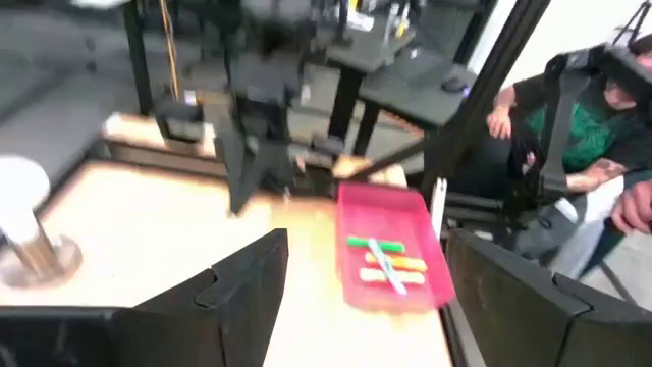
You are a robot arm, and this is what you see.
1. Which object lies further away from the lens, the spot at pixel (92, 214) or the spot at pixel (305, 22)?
spot at pixel (92, 214)
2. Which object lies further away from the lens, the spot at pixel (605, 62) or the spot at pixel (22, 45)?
spot at pixel (22, 45)
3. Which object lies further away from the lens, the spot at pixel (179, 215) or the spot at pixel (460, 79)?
spot at pixel (460, 79)
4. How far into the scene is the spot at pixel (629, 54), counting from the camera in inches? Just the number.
21.9
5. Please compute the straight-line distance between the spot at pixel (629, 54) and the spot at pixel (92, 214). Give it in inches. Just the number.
38.7
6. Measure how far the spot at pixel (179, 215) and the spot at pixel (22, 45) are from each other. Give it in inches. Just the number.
111.5
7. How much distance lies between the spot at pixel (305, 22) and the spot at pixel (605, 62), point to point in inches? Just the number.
22.4
